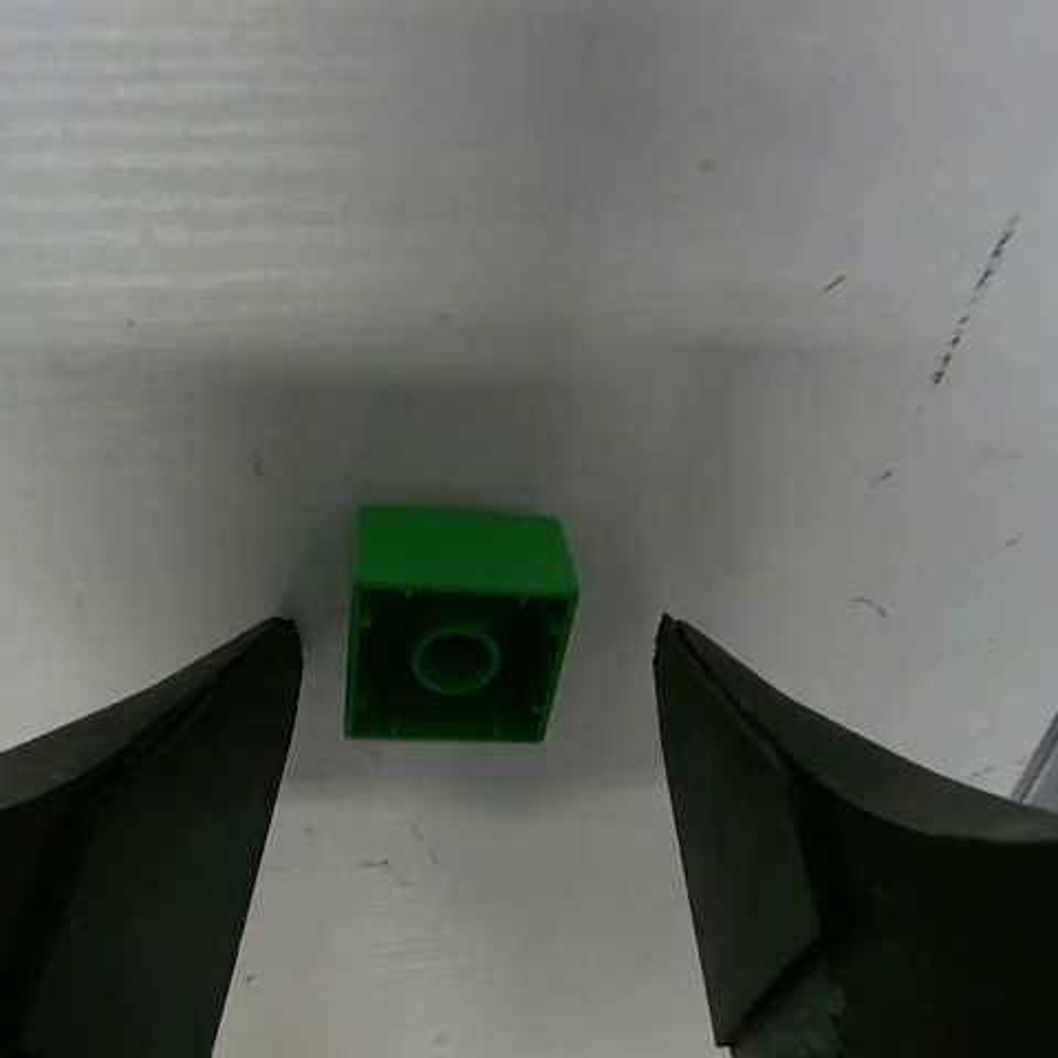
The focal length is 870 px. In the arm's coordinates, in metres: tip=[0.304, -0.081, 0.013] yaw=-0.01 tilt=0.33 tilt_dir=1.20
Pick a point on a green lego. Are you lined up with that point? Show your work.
Green lego: pixel (463, 594)
Where the gripper would land: (475, 638)
Offset right in the picture ≈ -0.002 m
Offset up in the picture ≈ 0.020 m
Picture right, in the arm's axes = (cos(yaw), sin(yaw)) = (cos(-0.01), sin(-0.01)) = (1.000, -0.010)
Picture up, in the arm's axes = (-sin(yaw), cos(yaw)) = (0.010, 1.000)
Move = offset right · picture right + offset up · picture up = -0.002 · (1.000, -0.010) + 0.020 · (0.010, 1.000) = (-0.002, 0.020) m
New position = tip + move = (0.304, -0.081) + (-0.002, 0.020) = (0.302, -0.061) m
Length of the move = √((-0.002)² + 0.020²) = 0.02010 m
Lined up (within 0.02 m)? 0.02010 ≥ 0.02, so no
